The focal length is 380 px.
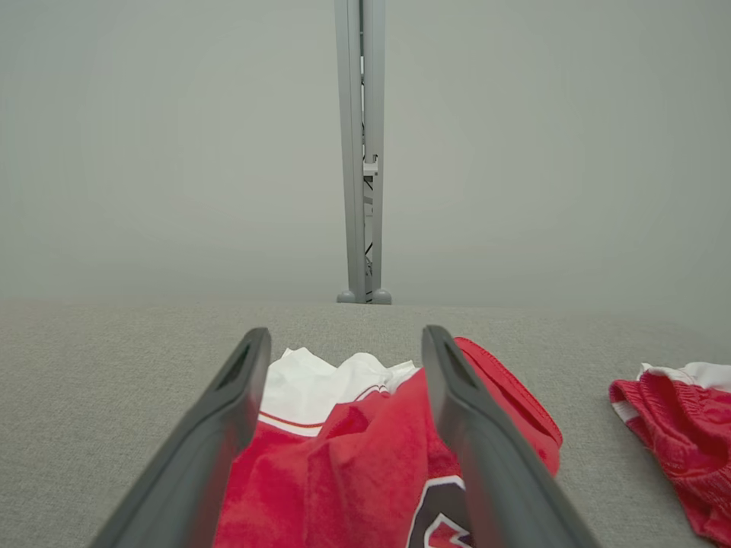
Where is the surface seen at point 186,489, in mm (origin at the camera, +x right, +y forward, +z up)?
(-29, 56, -35)

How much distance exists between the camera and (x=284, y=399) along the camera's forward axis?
10.82 inches

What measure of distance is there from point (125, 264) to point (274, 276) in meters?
0.335

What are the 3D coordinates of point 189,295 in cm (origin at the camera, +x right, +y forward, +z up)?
(-38.6, 79.7, -4.7)

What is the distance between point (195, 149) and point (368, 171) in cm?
31.6

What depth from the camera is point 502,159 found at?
657mm

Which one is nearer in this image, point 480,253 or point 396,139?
point 396,139

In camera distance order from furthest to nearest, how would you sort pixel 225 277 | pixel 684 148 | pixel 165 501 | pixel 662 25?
pixel 225 277
pixel 684 148
pixel 662 25
pixel 165 501

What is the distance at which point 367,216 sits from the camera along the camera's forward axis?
0.722 metres

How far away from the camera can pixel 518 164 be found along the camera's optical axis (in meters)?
0.659

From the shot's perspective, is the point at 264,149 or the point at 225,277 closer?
the point at 264,149

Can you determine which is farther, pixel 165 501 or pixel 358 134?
pixel 358 134

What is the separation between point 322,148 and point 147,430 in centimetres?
53.0

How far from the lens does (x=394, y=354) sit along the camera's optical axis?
359 mm

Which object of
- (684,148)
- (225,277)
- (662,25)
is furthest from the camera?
(225,277)

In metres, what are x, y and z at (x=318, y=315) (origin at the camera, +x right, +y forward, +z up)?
(-0.056, 0.437, -0.049)

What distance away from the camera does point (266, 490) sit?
0.656 ft

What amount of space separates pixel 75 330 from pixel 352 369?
1.148ft

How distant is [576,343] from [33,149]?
0.961m

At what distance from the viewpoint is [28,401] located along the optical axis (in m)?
0.292

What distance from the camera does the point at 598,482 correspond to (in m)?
0.236

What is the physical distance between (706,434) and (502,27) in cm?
57.6

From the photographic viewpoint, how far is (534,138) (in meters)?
0.640
